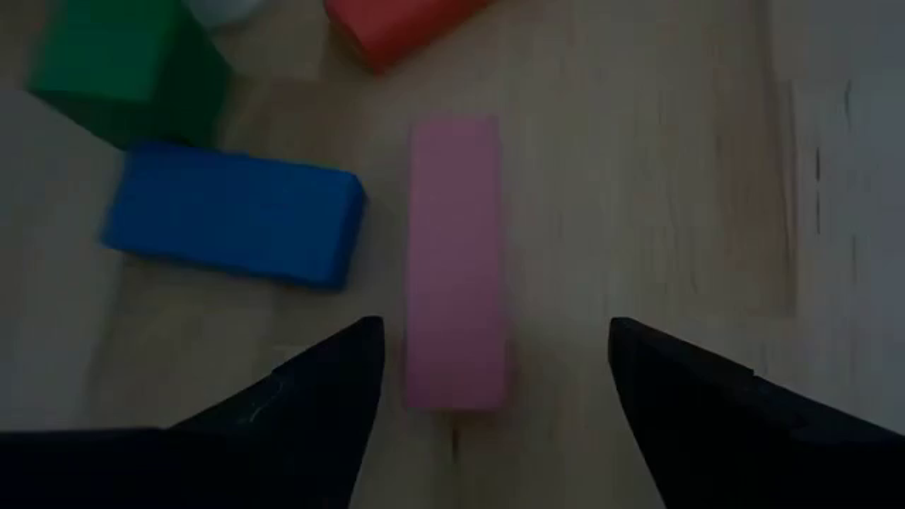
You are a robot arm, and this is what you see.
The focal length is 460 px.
Operator: In a pixel editor, which arrow, right or left, would you hold to drag a marker placed on the blue block at 234,212 over to the pink bar?
Robot: right
Operator: For an observer opposite the camera and looking at it, does the blue block at 234,212 appear to the left of the pink bar?
Robot: no
